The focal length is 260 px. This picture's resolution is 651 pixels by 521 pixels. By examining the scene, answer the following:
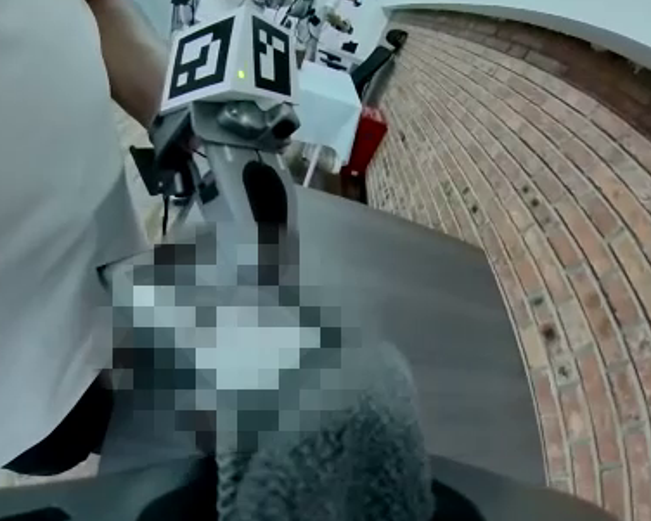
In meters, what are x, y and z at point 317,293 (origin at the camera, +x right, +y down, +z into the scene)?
(-0.014, 0.058, 0.469)

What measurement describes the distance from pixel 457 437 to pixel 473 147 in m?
1.04

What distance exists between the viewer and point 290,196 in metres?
0.24

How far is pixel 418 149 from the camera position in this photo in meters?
1.44

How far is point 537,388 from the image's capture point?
478mm

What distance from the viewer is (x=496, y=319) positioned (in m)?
0.60

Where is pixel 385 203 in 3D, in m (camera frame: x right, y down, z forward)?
(0.383, -0.375, 1.702)

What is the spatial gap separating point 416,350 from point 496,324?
29.5 cm

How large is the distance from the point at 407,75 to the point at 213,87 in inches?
89.38

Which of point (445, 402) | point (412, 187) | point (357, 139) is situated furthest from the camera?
point (357, 139)

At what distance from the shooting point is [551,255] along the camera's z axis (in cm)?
56.3

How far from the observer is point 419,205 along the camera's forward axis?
128.4 centimetres

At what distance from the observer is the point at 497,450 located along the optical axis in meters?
0.37

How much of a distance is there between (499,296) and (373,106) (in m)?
2.48

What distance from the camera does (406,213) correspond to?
1395 millimetres

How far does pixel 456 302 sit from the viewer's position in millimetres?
585

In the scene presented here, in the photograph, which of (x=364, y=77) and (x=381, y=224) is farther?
(x=364, y=77)

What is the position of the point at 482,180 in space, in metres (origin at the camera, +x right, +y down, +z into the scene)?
(0.566, -0.309, 0.891)

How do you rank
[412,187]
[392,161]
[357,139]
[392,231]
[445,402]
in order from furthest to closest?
[357,139]
[392,161]
[412,187]
[392,231]
[445,402]

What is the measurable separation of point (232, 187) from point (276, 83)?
0.08 m

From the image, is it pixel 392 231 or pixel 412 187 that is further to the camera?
pixel 412 187

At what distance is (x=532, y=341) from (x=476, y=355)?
195 mm

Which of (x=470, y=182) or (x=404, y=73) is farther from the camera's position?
(x=404, y=73)
